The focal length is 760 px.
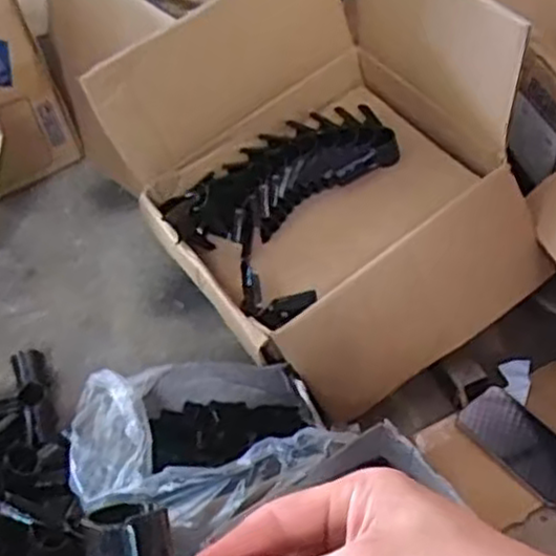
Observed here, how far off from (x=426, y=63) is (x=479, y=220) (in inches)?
8.20

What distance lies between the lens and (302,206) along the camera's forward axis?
2.971ft

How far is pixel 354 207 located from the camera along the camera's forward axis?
0.891m

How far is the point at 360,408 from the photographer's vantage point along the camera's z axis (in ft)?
2.629

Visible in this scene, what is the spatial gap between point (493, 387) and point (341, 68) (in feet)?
1.482

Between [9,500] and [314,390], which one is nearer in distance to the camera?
[9,500]

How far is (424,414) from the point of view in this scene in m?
0.821

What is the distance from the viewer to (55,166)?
115.6cm

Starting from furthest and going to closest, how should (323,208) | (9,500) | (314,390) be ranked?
1. (323,208)
2. (314,390)
3. (9,500)

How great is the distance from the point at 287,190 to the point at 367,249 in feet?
0.370

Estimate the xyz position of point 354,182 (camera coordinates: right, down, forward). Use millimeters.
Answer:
(93, -108, 905)

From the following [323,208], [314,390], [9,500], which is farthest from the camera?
[323,208]

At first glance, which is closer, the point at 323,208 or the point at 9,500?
the point at 9,500

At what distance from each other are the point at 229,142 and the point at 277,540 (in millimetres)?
739

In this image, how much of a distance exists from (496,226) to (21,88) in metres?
0.638

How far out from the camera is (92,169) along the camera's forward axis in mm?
1184

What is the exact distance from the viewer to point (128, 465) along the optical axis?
68.1 cm

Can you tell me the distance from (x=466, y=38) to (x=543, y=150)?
0.181 meters

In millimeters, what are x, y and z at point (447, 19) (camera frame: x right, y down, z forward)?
(176, -258, 799)

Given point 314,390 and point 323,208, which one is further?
point 323,208

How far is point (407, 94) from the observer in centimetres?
92.5

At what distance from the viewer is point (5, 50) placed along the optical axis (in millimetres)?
1045

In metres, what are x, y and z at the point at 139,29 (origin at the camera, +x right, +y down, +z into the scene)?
(-0.152, -0.280, 0.977)
